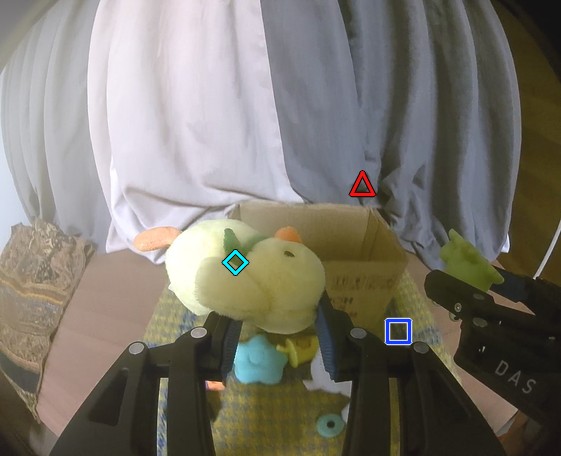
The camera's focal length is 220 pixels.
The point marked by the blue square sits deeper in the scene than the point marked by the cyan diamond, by 193 millimeters.
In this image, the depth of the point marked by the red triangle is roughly 469 millimeters.
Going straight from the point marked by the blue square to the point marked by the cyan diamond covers 331 millimeters.
